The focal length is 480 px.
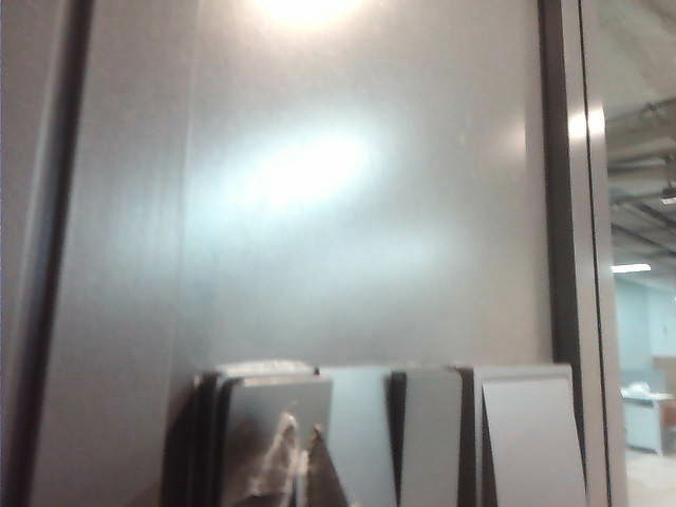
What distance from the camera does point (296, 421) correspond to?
10.6 cm

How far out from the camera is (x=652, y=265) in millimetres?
3126

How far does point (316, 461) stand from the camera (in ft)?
0.28

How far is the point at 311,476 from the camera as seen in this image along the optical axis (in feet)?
0.27

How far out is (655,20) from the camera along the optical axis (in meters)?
1.92

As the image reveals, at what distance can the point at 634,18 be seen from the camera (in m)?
1.92

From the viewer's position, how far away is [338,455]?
0.12m

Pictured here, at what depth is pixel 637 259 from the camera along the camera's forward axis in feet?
10.42
